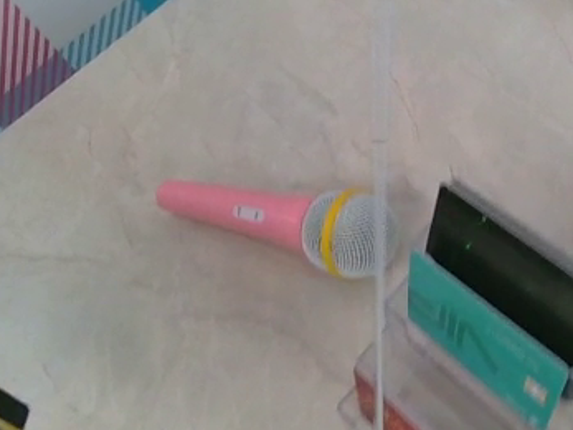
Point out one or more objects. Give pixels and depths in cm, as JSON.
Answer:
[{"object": "black card", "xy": [522, 278], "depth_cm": 24.1}, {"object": "teal card", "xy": [489, 344], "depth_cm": 26.2}]

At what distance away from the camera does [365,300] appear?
15.04 inches

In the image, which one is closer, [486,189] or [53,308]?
[486,189]

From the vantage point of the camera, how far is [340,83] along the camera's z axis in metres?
0.480

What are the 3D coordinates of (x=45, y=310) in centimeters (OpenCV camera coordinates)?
(-16.6, 6.7, 47.0)

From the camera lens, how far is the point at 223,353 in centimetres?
39.9

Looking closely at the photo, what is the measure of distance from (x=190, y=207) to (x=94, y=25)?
292 millimetres

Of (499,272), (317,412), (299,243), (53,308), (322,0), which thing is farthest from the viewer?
(322,0)

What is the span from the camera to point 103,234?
0.488 meters

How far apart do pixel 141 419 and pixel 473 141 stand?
0.270 meters

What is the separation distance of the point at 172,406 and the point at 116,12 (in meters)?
0.411

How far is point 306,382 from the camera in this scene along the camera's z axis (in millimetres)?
368

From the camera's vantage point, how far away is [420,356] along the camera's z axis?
320 millimetres

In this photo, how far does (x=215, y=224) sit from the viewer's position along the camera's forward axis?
43.9 centimetres

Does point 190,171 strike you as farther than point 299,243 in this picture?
Yes

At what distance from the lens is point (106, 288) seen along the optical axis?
46.0cm

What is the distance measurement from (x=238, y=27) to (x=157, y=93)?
0.085 metres

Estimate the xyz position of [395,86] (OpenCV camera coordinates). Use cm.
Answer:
(7.7, -8.9, 46.0)
